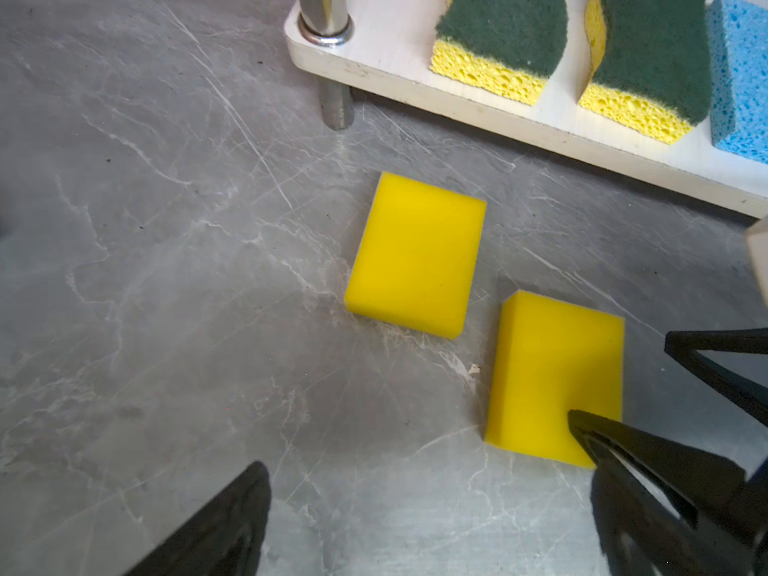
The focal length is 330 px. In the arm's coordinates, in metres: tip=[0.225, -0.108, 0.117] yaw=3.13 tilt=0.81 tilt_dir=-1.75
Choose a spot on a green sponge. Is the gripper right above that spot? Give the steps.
Green sponge: at (502, 40)
Where the gripper would land: (397, 449)
Offset right in the picture ≈ 0.043 m
Offset up in the picture ≈ 0.194 m
Picture right, in the arm's axes = (cos(yaw), sin(yaw)) = (cos(3.13), sin(3.13)) = (-1.000, 0.012)
Picture up, in the arm's axes = (-sin(yaw), cos(yaw)) = (-0.012, -1.000)
Move = offset right · picture right + offset up · picture up = 0.043 · (-1.000, 0.012) + 0.194 · (-0.012, -1.000) = (-0.045, -0.193) m
New position = tip + move = (0.225, -0.108) + (-0.045, -0.193) = (0.180, -0.301) m
Distance to move = √((-0.045)² + (-0.193)²) = 0.198 m
Lined up (within 0.02 m)? 0.198 ≥ 0.02, so no
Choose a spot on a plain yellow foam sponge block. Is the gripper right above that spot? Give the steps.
Plain yellow foam sponge block: at (558, 366)
Where the gripper would land: (397, 449)
Offset right in the picture ≈ 0.089 m
Offset up in the picture ≈ 0.042 m
Picture right, in the arm's axes = (cos(yaw), sin(yaw)) = (cos(3.13), sin(3.13)) = (-1.000, 0.012)
Picture up, in the arm's axes = (-sin(yaw), cos(yaw)) = (-0.012, -1.000)
Move = offset right · picture right + offset up · picture up = 0.089 · (-1.000, 0.012) + 0.042 · (-0.012, -1.000) = (-0.090, -0.041) m
New position = tip + move = (0.225, -0.108) + (-0.090, -0.041) = (0.135, -0.149) m
Distance to move = √((-0.090)² + (-0.041)²) = 0.099 m
Lined up (within 0.02 m)? 0.099 ≥ 0.02, so no
